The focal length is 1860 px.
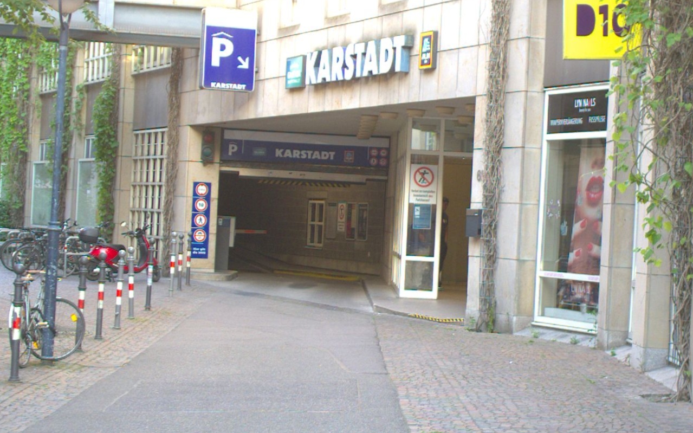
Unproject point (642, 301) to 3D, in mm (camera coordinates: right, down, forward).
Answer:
(3483, 986, 21899)

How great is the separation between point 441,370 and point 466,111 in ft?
34.8

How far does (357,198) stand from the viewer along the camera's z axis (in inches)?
1748

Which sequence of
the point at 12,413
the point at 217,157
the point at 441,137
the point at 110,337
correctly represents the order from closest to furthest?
the point at 12,413 → the point at 110,337 → the point at 441,137 → the point at 217,157

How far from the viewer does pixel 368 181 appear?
130 feet

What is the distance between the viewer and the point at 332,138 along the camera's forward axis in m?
39.4

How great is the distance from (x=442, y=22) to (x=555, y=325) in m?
5.59

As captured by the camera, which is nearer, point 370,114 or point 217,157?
point 370,114

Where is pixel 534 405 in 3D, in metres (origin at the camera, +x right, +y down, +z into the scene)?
(1.57, 1.56, 15.43)

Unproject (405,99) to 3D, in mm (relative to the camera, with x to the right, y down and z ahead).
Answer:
(920, -1807, 29085)

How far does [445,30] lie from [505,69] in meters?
2.65

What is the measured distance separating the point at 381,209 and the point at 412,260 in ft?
24.0

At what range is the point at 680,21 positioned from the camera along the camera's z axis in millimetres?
16126

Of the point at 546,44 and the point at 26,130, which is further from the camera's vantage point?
the point at 26,130

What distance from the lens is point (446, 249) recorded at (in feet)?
115

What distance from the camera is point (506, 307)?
995 inches

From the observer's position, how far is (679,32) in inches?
634

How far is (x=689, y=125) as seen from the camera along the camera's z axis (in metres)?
15.9

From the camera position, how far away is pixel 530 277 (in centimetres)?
2488

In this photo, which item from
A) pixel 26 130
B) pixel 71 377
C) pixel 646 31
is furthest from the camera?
pixel 26 130

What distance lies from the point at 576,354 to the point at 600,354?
0.92 ft

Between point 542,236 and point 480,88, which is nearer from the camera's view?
point 542,236

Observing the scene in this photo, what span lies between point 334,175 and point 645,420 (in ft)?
83.2
